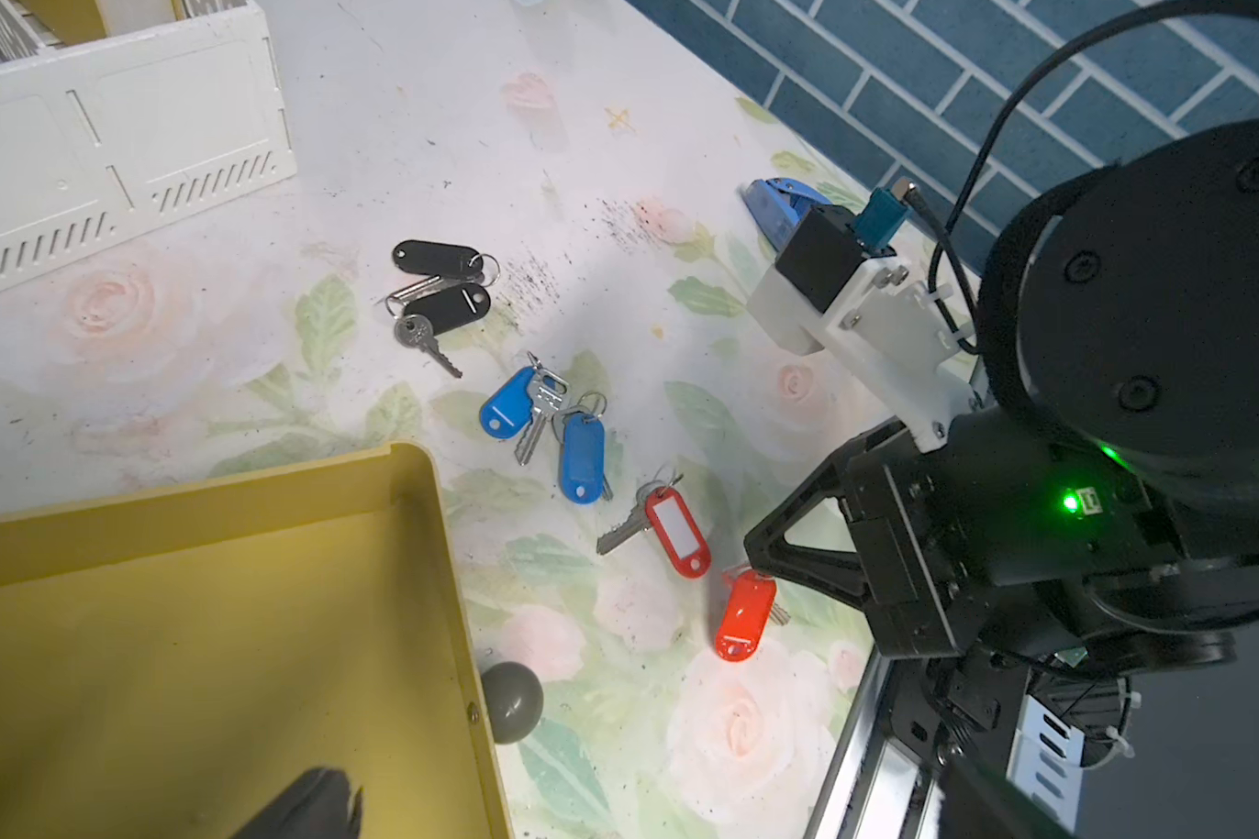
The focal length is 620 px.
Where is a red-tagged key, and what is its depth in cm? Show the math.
Position in the image: (745, 616)
Endpoints: (733, 662), (760, 574)
Size in the image = sqrt((760 - 733)^2 + (662 - 574)^2) = 92 px
Actual size: about 4.3 cm
Depth = focal length * actual size / size in the image = 620 * 4.3 / 92 = 29.0 cm
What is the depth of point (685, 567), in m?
0.319
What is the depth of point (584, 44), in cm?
47.4
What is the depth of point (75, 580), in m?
0.238
